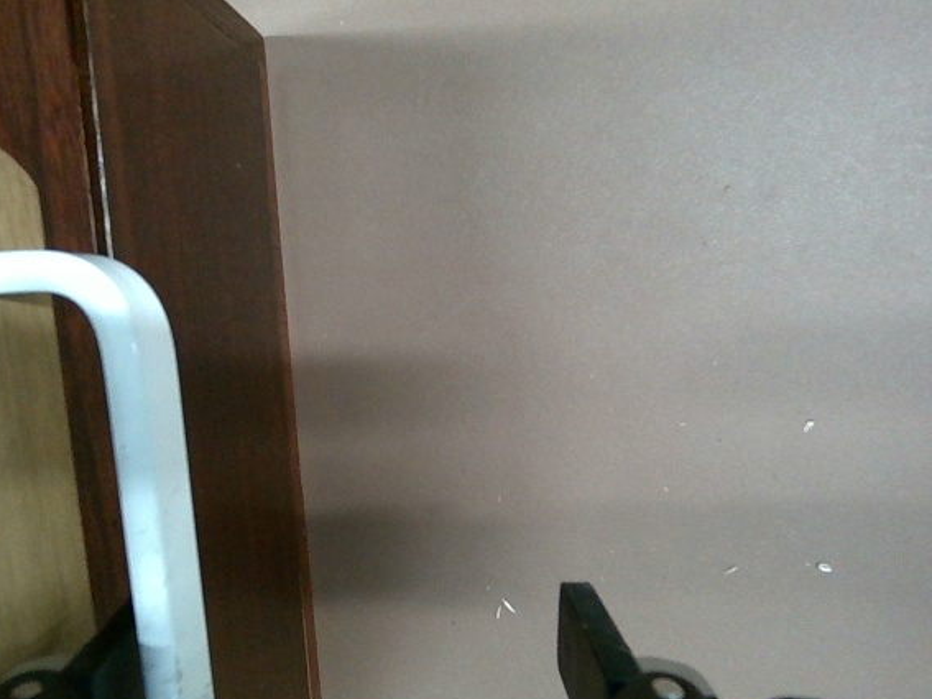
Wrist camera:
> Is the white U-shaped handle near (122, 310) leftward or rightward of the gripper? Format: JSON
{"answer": "left"}
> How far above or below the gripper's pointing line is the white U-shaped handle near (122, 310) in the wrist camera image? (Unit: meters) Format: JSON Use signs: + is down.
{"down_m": -0.078}
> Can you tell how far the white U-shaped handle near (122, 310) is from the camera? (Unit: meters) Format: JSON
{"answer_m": 0.106}
